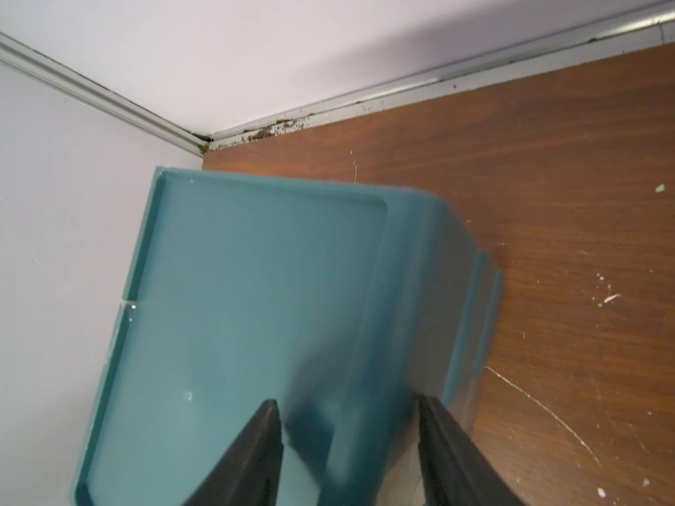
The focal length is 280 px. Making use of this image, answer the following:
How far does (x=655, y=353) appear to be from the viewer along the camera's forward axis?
0.205 meters

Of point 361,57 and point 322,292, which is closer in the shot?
point 322,292

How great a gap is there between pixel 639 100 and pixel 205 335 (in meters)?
0.364

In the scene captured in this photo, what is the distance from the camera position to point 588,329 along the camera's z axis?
227mm

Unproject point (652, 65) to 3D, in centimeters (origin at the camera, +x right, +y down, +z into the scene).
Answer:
(26.1, -14.6, 23.8)

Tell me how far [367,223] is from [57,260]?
24.22 inches

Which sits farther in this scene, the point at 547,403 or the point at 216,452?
the point at 547,403

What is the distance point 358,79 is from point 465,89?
12.7 cm

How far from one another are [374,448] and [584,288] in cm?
25.1

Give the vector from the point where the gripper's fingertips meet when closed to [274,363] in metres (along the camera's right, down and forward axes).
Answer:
(-0.027, -0.014, 0.008)

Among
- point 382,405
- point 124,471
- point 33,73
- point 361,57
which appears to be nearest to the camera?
point 382,405

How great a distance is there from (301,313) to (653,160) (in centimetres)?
30.4

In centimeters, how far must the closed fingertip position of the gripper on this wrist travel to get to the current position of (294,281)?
4.7

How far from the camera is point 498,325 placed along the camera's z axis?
0.841 feet

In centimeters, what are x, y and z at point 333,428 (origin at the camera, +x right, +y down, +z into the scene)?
(-0.1, 4.9, 8.5)

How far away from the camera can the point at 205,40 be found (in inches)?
13.23

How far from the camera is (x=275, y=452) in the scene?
8.5 cm

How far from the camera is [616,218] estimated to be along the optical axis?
231 mm

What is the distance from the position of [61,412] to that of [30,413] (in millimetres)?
39

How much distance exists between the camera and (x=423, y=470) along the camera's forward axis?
86mm

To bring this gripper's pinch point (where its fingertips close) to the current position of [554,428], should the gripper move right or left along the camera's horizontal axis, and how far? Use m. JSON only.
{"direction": "right", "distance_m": 0.168}

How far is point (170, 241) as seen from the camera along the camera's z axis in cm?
15.7

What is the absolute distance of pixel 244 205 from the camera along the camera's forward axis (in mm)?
128

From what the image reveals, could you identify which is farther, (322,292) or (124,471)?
(124,471)

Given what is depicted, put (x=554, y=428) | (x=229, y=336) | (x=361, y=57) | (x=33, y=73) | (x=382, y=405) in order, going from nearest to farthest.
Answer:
(x=382, y=405)
(x=229, y=336)
(x=554, y=428)
(x=361, y=57)
(x=33, y=73)

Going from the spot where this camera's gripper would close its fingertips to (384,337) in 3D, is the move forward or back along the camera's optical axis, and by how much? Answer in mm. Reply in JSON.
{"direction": "back", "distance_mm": 20}

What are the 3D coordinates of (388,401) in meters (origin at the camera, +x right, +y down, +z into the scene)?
(0.013, 0.036, 0.073)
